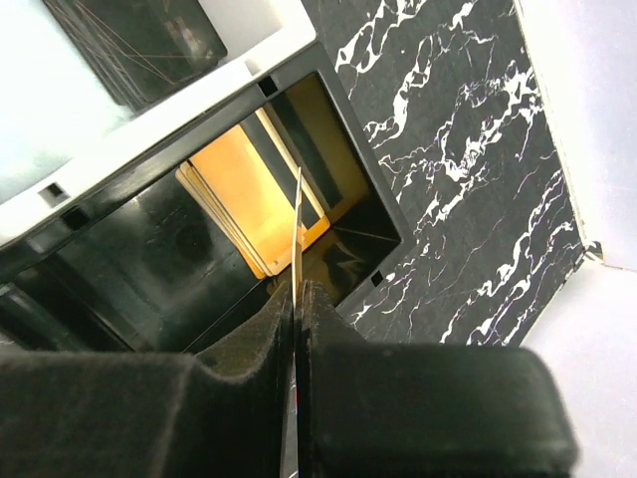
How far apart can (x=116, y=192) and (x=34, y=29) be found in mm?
106

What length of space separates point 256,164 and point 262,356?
17.7 cm

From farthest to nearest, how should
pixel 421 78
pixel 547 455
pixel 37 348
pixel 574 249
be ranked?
pixel 574 249, pixel 421 78, pixel 37 348, pixel 547 455

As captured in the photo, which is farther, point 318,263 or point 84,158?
point 318,263

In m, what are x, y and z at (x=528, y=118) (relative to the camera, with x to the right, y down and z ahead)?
(0.213, -0.127, 0.396)

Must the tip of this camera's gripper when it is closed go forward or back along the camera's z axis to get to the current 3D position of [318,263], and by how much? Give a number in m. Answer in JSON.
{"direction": "forward", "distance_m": 0.096}

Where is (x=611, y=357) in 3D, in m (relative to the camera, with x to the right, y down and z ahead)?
(0.329, 0.128, 0.435)

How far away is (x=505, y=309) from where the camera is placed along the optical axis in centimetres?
42.7

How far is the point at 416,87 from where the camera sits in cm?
31.0

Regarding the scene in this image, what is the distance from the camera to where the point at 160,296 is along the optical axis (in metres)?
0.225

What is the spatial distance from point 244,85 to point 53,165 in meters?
0.107

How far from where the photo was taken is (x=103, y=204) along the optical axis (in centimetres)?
13.7

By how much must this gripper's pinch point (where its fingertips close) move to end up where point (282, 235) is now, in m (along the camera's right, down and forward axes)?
(-0.016, -0.021, 0.103)

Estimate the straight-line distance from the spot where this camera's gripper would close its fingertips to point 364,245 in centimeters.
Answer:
9.4

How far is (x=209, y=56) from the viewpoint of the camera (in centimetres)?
21.1

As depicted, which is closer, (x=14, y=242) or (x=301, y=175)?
(x=14, y=242)

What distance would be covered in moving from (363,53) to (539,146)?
0.249 m

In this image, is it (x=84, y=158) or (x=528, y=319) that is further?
(x=528, y=319)

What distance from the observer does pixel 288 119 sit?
0.729ft

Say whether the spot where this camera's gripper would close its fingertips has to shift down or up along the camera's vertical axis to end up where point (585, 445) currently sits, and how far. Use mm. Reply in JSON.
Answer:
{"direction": "down", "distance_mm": 184}

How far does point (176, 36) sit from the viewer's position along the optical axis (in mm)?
202

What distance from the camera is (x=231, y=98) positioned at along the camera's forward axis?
0.156 metres

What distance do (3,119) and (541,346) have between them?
21.70 inches

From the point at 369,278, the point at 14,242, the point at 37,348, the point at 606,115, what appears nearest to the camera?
the point at 14,242

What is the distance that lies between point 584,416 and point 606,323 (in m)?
0.128

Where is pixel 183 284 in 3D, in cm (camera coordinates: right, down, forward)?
(-8.0, 2.5, 23.1)

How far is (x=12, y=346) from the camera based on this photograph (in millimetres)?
191
